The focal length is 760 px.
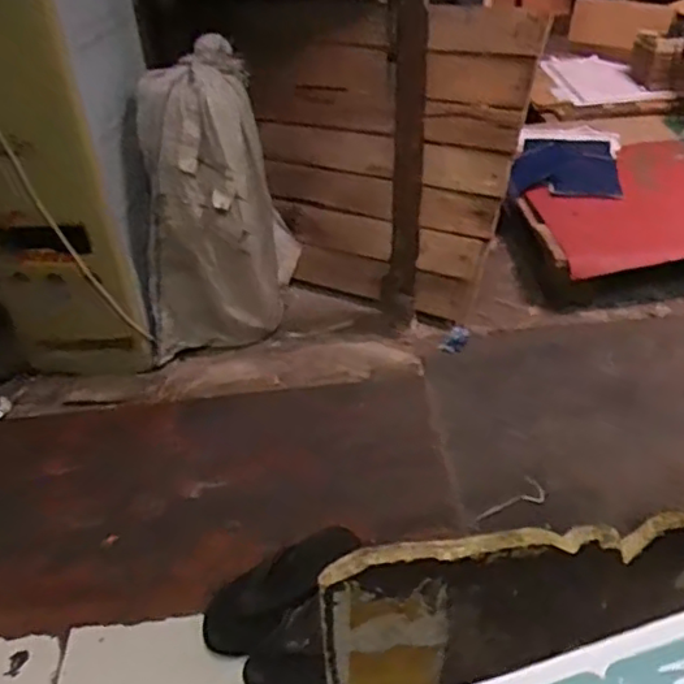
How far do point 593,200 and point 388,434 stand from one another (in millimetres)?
1188

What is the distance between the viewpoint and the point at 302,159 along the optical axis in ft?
6.33

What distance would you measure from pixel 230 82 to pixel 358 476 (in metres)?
0.75

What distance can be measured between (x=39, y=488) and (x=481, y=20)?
1.26 meters

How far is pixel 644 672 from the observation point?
1.466 feet

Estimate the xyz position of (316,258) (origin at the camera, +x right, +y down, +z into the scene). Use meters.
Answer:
(-0.068, -0.228, 2.078)

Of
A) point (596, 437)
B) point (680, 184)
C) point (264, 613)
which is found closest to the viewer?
point (264, 613)

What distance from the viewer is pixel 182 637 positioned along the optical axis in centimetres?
107.2

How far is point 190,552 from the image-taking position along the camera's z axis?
1.26 meters

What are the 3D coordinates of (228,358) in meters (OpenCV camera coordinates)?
(-0.249, 0.036, 1.666)

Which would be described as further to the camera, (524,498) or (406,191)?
(406,191)

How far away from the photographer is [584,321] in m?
1.76

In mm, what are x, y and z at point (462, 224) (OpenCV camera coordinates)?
(257, -250, 1614)

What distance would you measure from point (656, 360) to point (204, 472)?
98.5 centimetres

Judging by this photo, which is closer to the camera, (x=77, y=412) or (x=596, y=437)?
(x=596, y=437)

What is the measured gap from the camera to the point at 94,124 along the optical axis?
54.75 inches

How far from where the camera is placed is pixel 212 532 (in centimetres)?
126.1

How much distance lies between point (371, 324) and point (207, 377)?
378mm

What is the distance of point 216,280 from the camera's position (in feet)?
5.16

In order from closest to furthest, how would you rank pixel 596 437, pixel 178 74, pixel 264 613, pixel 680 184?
pixel 264 613 < pixel 596 437 < pixel 178 74 < pixel 680 184

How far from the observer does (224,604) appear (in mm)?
1064

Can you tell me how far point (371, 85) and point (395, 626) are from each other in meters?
1.51

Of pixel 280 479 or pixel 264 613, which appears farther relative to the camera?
pixel 280 479
